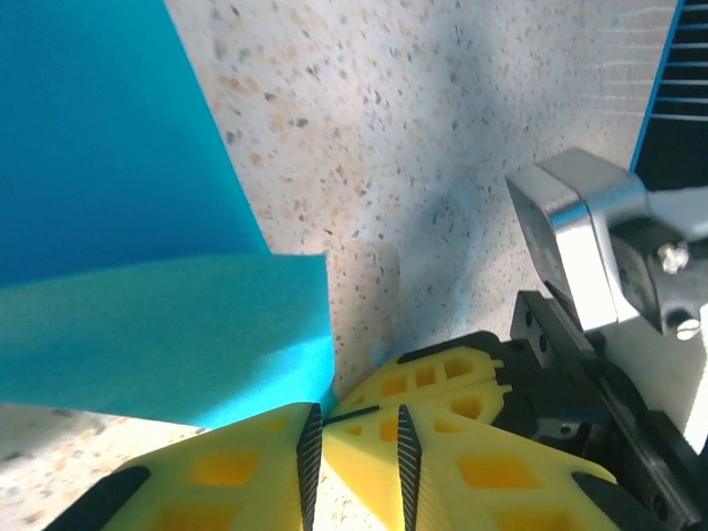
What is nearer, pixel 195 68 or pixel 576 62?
pixel 195 68

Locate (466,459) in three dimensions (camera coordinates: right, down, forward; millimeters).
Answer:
(18, 31, 69)

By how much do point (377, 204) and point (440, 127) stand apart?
1.65 inches

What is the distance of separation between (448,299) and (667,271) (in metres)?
0.114

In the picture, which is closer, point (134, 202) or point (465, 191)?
point (134, 202)

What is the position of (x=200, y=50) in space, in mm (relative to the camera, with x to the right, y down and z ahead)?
(-30, -43, 85)

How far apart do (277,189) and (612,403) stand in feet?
0.384

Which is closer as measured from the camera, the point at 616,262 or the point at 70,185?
the point at 70,185

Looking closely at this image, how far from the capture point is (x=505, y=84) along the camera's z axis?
187 mm

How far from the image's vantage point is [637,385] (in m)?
0.132

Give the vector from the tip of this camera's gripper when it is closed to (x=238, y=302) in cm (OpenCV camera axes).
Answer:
(-2.9, -2.5, 1.2)

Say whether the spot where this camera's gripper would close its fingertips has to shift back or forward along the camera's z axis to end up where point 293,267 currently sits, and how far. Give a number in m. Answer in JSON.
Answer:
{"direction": "forward", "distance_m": 0.027}

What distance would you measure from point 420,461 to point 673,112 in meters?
0.555

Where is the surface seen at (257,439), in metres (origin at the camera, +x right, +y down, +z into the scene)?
(-0.016, 0.029, 0.072)

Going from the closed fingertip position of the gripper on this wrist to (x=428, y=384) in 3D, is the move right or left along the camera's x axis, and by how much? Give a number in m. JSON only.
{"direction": "right", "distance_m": 0.026}

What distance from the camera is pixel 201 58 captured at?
0.280 ft

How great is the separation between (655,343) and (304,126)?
11.4cm

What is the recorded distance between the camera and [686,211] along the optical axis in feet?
0.313

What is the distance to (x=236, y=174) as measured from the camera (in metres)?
0.099

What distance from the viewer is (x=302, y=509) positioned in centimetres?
7.1

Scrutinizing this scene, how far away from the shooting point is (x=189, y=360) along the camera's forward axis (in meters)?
0.098

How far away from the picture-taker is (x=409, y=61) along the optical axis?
13.4cm

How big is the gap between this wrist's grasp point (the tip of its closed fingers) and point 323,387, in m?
0.054

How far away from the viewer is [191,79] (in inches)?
3.35

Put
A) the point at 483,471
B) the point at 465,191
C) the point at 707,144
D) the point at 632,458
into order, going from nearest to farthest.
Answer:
the point at 483,471, the point at 632,458, the point at 465,191, the point at 707,144

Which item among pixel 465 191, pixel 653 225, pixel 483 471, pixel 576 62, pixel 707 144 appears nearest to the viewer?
pixel 483 471

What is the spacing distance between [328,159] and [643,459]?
11.7 cm
